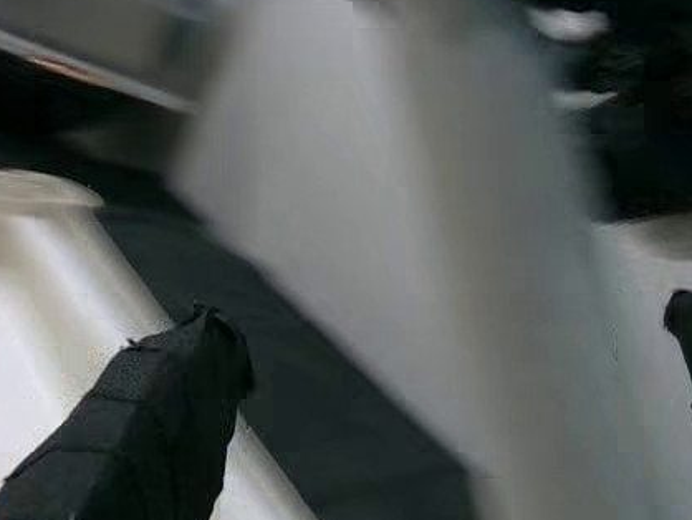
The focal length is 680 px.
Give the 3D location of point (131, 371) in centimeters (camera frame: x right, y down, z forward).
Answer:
(-2.4, 1.3, 7.8)

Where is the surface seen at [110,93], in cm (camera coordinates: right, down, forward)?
(-26.4, -18.7, 78.1)

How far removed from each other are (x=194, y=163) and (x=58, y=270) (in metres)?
0.385

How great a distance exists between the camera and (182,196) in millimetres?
790

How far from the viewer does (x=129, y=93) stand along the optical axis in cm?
78.6

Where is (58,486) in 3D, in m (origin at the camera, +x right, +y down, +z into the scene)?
(-0.026, 0.021, 0.063)

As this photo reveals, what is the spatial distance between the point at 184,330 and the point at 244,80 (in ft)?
2.334

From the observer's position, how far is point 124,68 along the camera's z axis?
802 mm

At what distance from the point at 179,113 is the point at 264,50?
130 mm

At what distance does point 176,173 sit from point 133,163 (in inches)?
2.76

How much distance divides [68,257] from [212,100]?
0.390 metres

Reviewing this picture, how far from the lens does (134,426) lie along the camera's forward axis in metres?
0.069

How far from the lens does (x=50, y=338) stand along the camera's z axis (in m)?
0.364

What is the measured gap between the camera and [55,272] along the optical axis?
0.417m

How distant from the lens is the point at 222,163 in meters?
0.767

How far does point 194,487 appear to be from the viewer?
0.277ft

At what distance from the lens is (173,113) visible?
0.810 m
